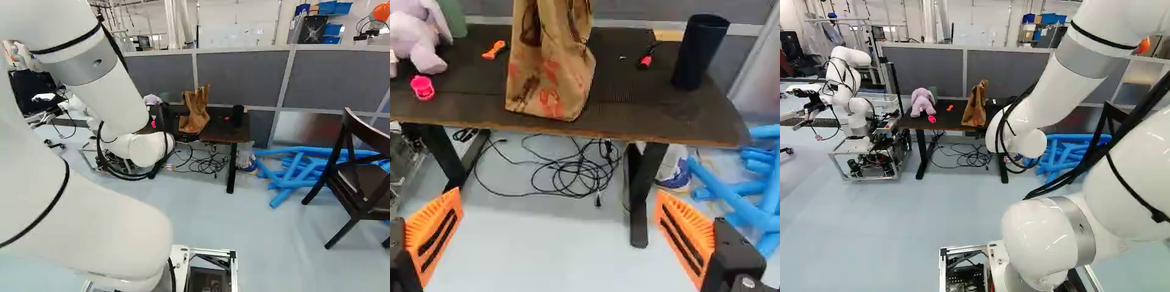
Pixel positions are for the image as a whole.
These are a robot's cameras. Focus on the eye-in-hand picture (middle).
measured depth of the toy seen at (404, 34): 61 cm
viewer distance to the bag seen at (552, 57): 44 cm
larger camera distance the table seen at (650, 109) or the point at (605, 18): the point at (605, 18)
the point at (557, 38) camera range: 42 cm
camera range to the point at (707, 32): 56 cm
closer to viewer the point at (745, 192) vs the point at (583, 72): the point at (583, 72)
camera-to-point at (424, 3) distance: 67 cm
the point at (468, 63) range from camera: 74 cm
